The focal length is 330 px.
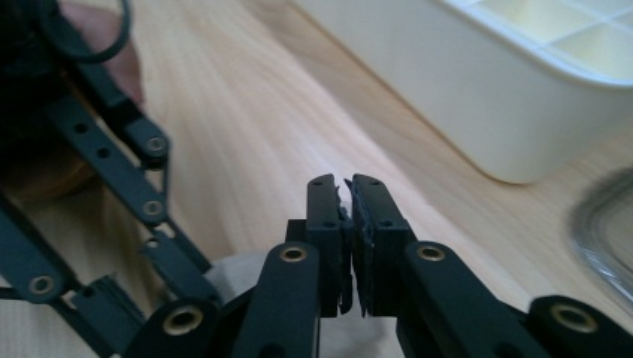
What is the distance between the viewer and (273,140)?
0.671ft

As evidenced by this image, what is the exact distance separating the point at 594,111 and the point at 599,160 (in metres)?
0.094

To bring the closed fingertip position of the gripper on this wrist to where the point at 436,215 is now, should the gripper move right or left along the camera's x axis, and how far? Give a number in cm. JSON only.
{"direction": "right", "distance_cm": 5.6}

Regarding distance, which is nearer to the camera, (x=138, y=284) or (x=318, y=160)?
(x=138, y=284)

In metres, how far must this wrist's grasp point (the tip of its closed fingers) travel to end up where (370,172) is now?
0.084

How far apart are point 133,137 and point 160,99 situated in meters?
0.124

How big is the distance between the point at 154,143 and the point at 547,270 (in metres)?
0.187

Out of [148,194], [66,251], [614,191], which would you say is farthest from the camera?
[614,191]

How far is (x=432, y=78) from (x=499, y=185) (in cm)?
7.4

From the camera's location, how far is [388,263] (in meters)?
0.070

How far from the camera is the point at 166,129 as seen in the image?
20.9 centimetres

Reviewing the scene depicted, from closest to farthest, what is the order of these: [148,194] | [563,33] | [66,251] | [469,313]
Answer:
1. [469,313]
2. [148,194]
3. [66,251]
4. [563,33]

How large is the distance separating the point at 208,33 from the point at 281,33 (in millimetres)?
63

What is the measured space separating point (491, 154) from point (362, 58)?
0.123m

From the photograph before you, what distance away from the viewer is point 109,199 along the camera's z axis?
0.573ft

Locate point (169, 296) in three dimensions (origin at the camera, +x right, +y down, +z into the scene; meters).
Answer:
(-0.066, 0.053, 0.145)

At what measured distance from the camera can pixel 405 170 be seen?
0.193 m

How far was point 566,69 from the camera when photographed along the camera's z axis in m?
0.126

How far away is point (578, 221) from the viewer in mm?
172

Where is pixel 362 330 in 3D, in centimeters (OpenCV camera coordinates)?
(2.0, 6.5, 13.8)

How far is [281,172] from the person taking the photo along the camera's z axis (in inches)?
7.47

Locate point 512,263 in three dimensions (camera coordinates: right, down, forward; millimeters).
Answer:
(98, 42, 160)

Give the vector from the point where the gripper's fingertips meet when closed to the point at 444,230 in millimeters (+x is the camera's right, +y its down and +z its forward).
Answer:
(58, 21, 57)

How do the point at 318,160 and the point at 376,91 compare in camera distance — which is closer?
the point at 318,160

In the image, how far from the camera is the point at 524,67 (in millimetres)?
139

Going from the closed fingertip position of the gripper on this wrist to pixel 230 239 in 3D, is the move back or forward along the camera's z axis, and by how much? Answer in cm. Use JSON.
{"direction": "forward", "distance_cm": 5.1}
